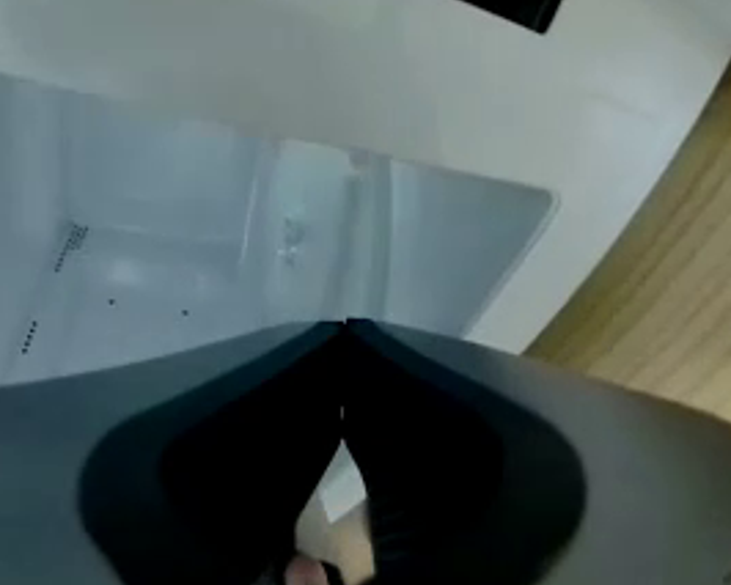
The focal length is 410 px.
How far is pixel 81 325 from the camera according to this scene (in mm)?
323

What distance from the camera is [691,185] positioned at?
8.1 cm

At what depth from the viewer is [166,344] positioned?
1.175ft

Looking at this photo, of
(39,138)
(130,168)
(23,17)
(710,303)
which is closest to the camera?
(23,17)

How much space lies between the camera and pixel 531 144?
0.058 m

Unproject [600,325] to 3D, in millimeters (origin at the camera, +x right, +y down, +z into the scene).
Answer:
(63, 12, 110)

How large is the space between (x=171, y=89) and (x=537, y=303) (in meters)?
0.086

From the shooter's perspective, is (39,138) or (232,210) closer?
(39,138)

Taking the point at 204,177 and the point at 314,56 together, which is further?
the point at 204,177

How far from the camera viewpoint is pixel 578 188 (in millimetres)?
69

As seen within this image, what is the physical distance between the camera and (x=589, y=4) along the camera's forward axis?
4.2cm

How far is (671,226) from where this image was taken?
3.44 inches

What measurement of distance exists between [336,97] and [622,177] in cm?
5.8

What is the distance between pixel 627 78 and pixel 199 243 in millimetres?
396

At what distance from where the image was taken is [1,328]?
0.249 m

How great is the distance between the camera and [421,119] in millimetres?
50

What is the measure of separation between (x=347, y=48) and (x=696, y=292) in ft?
0.308

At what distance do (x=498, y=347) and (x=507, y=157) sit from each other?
6.9 centimetres

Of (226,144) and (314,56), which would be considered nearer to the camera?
(314,56)

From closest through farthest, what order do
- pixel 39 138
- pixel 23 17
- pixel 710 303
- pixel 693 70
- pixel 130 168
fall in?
pixel 23 17, pixel 693 70, pixel 710 303, pixel 39 138, pixel 130 168

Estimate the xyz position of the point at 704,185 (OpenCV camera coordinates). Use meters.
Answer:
(0.077, -0.018, 0.078)

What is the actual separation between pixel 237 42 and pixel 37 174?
12.92 inches

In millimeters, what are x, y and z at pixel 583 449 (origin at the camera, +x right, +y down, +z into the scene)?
(35, 27, 67)
